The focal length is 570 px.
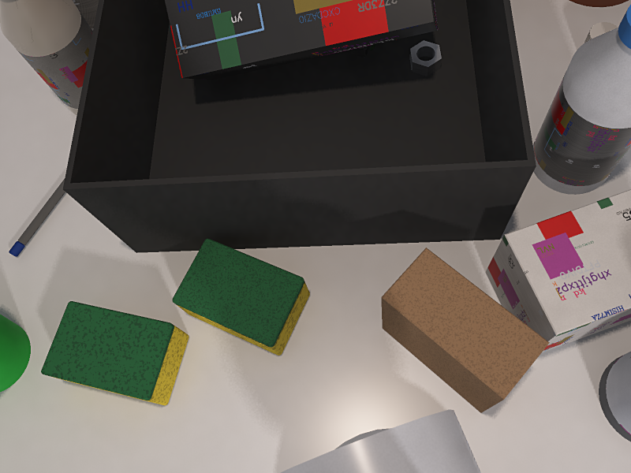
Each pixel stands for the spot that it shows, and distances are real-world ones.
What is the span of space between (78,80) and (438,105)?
0.314 metres

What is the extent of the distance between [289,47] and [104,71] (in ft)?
0.469

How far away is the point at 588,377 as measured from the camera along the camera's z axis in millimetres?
408

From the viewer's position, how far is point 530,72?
50.8 cm

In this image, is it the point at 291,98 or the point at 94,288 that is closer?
the point at 94,288

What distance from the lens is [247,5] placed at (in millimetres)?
457

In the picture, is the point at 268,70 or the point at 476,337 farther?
the point at 268,70

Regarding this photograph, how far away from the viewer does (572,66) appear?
372 millimetres

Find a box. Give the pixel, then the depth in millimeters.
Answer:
(459, 331), 343 millimeters

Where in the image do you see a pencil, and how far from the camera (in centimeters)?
(37,221), 50.1 centimeters

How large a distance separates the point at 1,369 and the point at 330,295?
0.253 metres

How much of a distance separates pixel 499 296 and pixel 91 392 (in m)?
0.322

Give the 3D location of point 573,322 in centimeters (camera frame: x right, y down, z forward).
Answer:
(15.6, 5.2, 34.6)

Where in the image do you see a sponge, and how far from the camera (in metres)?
[117, 352], 0.412 metres

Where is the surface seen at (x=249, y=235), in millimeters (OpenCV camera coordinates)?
(-52, -1, 448)

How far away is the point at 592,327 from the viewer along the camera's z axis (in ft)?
1.233

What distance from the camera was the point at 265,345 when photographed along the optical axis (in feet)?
1.353

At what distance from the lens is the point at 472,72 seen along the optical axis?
20.14 inches

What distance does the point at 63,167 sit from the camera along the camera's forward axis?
0.528 m

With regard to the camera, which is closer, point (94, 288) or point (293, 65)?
point (94, 288)
